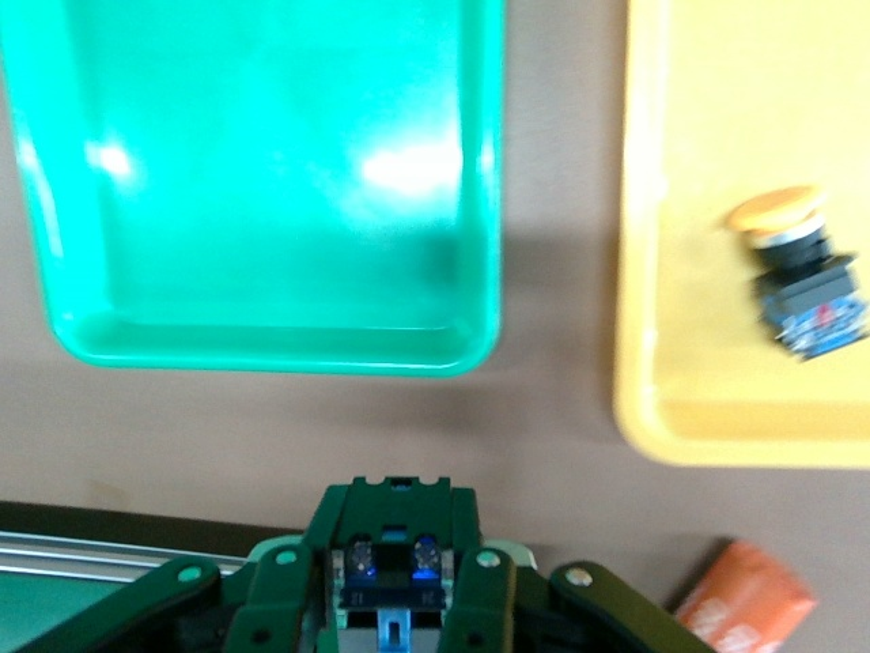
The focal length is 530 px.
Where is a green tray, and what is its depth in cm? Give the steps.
Location: (264, 177)
Edges: (25, 187), (499, 187)
Apparent size = 499 − 25 = 474 px
Actual size ≈ 25.0 cm
Depth = focal length × actual size ÷ apparent size = 530 × 25.0 ÷ 474 = 28.0 cm
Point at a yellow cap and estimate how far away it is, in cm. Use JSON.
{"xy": [775, 211], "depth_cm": 24.2}
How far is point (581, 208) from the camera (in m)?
0.273
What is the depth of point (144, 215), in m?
0.299
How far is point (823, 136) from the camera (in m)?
0.255
